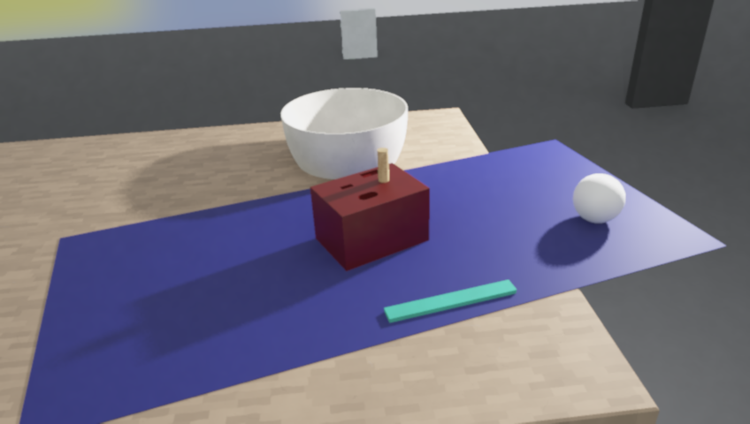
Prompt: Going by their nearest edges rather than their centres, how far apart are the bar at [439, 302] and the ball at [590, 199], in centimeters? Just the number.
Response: 14.4

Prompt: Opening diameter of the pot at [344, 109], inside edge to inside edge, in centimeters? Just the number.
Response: 17.6

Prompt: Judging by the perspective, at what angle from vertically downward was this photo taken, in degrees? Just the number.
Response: 59

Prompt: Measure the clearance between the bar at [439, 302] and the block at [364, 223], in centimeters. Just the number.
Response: 7.7

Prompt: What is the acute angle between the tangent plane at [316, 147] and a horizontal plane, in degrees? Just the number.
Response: 85

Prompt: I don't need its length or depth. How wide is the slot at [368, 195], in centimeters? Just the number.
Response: 1.2

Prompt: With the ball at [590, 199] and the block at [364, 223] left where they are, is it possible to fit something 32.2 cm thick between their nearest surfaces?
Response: No.

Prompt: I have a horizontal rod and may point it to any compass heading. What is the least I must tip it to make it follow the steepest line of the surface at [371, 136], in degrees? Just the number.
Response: 88

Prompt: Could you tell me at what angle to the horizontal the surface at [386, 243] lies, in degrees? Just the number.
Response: 90

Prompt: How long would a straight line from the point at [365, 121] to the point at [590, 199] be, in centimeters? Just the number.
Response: 39.2

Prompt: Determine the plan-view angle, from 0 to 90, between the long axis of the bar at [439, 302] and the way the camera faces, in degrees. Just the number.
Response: 75

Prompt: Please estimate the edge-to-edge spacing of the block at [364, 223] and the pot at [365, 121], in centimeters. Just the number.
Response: 8.8

